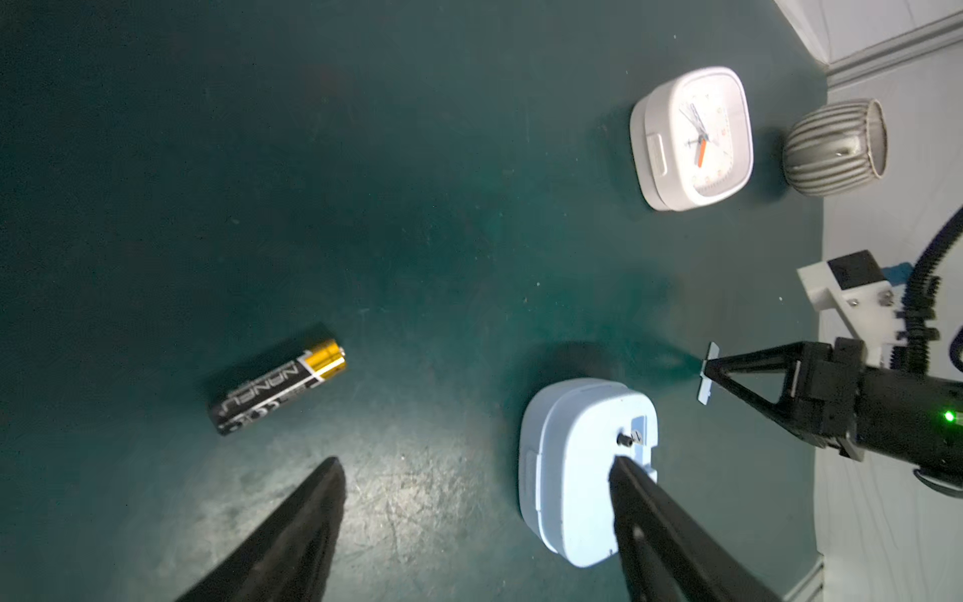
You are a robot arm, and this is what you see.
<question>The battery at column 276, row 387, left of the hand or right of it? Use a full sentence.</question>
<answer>With respect to the fingers, the battery at column 276, row 387 is located on the left.</answer>
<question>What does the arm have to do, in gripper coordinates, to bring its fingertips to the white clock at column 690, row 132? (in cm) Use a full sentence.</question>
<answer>In the end effector's own frame, reaching the white clock at column 690, row 132 takes a move of 15.1 centimetres to the right, 7.4 centimetres up and 19.8 centimetres forward.</answer>
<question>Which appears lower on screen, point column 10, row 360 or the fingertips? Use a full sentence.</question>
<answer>The fingertips are lower in the image.</answer>
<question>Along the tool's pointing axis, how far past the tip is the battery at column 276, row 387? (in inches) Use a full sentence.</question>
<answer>Looking down the gripper's axis, the fingertips are behind the battery at column 276, row 387 by 1.5 inches.</answer>
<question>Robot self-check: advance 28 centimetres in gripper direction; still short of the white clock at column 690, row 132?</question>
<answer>no</answer>
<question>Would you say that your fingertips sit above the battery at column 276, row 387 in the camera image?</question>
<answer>No.</answer>
